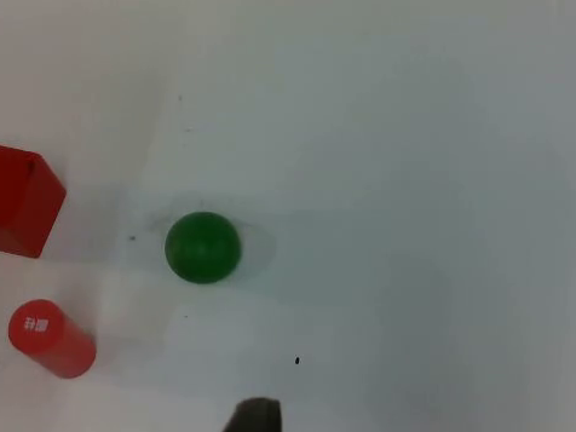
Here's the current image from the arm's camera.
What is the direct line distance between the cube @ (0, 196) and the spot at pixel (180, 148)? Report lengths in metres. 0.119
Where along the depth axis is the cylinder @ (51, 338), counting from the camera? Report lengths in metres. 0.379
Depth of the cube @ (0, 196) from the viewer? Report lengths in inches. 16.9
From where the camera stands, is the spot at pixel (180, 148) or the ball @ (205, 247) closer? ball @ (205, 247)
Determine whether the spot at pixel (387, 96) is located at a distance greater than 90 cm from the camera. No.
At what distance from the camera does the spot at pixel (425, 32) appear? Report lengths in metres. 0.532
